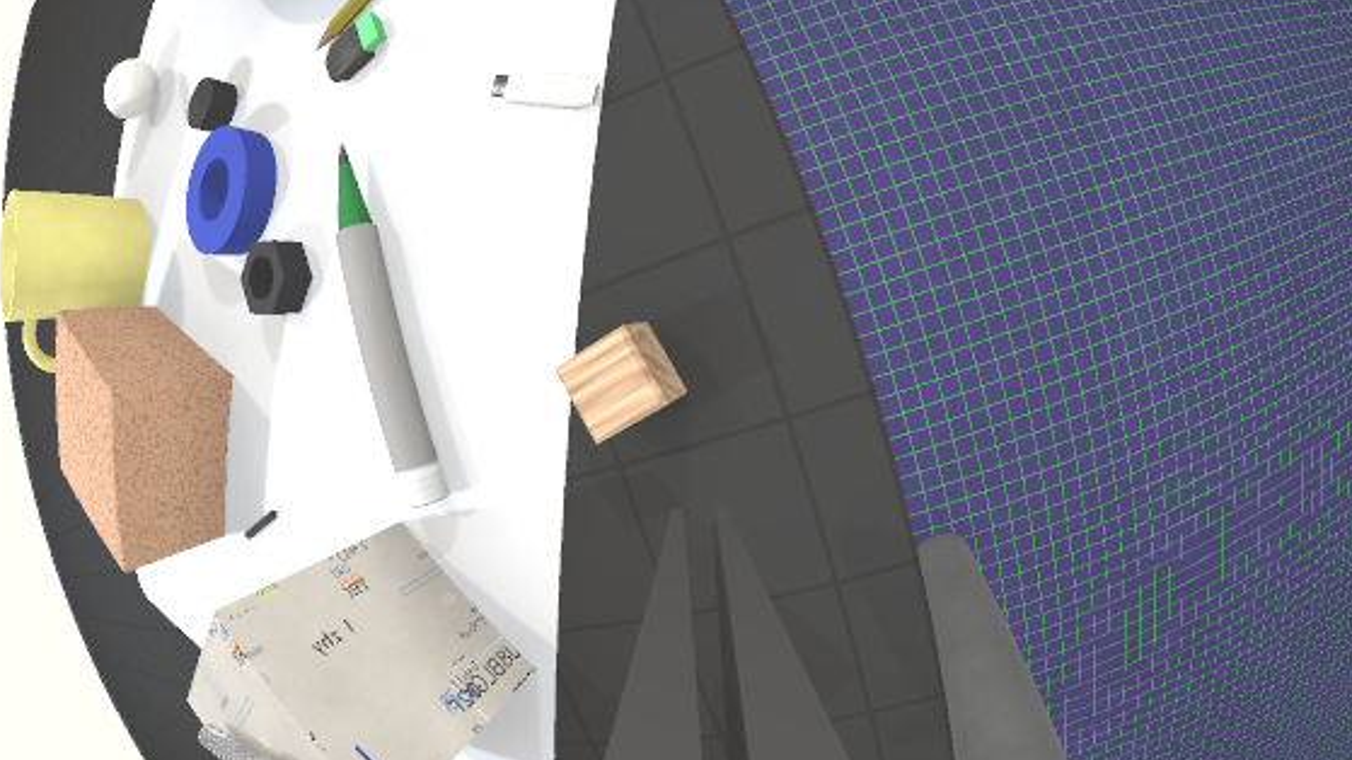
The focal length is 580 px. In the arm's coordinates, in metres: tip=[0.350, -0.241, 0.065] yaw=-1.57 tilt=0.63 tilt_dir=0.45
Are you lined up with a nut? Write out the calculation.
Nut: pixel (286, 277)
Where the gripper would land if it went straight down: (733, 459)
Offset right in the picture ≈ -0.181 m
Offset up in the picture ≈ 0.064 m
Picture right, in the arm's axes = (cos(yaw), sin(yaw)) = (cos(-1.57), sin(-1.57)) = (0.001, -1.000)
Picture up, in the arm's axes = (-sin(yaw), cos(yaw)) = (1.000, 0.001)
Move = offset right × picture right + offset up × picture up = -0.181 × (0.001, -1.000) + 0.064 × (1.000, 0.001) = (0.064, 0.181) m
New position = tip + move = (0.350, -0.241) + (0.064, 0.181) = (0.414, -0.060) m
Length of the move = √(0.064² + 0.181²) = 0.192 m
Lined up (within 0.02 m)? 0.192 ≥ 0.02, so no
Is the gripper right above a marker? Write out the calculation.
Marker: pixel (385, 347)
Where the gripper would land if it went straight down: (733, 459)
Offset right in the picture ≈ -0.122 m
Offset up in the picture ≈ 0.035 m
Picture right, in the arm's axes = (cos(yaw), sin(yaw)) = (cos(-1.57), sin(-1.57)) = (0.001, -1.000)
Picture up, in the arm's axes = (-sin(yaw), cos(yaw)) = (1.000, 0.001)
Move = offset right × picture right + offset up × picture up = -0.122 × (0.001, -1.000) + 0.035 × (1.000, 0.001) = (0.035, 0.122) m
New position = tip + move = (0.350, -0.241) + (0.035, 0.122) = (0.385, -0.119) m
Length of the move = √(0.035² + 0.122²) = 0.127 m
Lined up (within 0.02 m)? 0.127 ≥ 0.02, so no
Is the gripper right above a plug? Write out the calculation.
Plug: pixel (545, 90)
Where the gripper would land if it went straight down: (733, 459)
Offset right in the picture ≈ -0.061 m
Offset up in the picture ≈ 0.121 m
Picture right, in the arm's axes = (cos(yaw), sin(yaw)) = (cos(-1.57), sin(-1.57)) = (0.001, -1.000)
Picture up, in the arm's axes = (-sin(yaw), cos(yaw)) = (1.000, 0.001)
Move = offset right × picture right + offset up × picture up = -0.061 × (0.001, -1.000) + 0.121 × (1.000, 0.001) = (0.121, 0.061) m
New position = tip + move = (0.350, -0.241) + (0.121, 0.061) = (0.471, -0.180) m
Length of the move = √(0.121² + 0.061²) = 0.136 m
Lined up (within 0.02 m)? 0.136 ≥ 0.02, so no
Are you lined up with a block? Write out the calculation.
Block: pixel (620, 381)
Where the gripper would land if it went straight down: (733, 459)
Offset right in the picture ≈ -0.027 m
Offset up in the picture ≈ 0.028 m
Picture right, in the arm's axes = (cos(yaw), sin(yaw)) = (cos(-1.57), sin(-1.57)) = (0.001, -1.000)
Picture up, in the arm's axes = (-sin(yaw), cos(yaw)) = (1.000, 0.001)
Move = offset right × picture right + offset up × picture up = -0.027 × (0.001, -1.000) + 0.028 × (1.000, 0.001) = (0.028, 0.027) m
New position = tip + move = (0.350, -0.241) + (0.028, 0.027) = (0.378, -0.214) m
Length of the move = √(0.028² + 0.027²) = 0.039 m
Lined up (within 0.02 m)? 0.039 ≥ 0.02, so no
